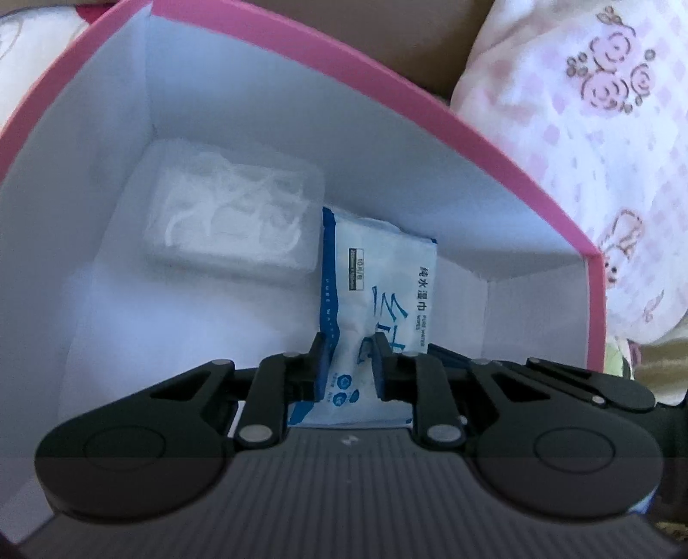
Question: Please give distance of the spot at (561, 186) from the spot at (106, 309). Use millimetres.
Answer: About 283 mm apart.

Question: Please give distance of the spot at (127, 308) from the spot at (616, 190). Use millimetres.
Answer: About 343 mm apart.

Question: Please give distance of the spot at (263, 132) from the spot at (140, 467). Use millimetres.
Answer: About 143 mm apart.

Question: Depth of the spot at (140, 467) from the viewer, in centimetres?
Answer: Roughly 4.3 cm.

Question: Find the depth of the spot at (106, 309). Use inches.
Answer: It's roughly 5.0 in from the lens.

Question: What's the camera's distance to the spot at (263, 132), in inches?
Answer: 5.6 in.

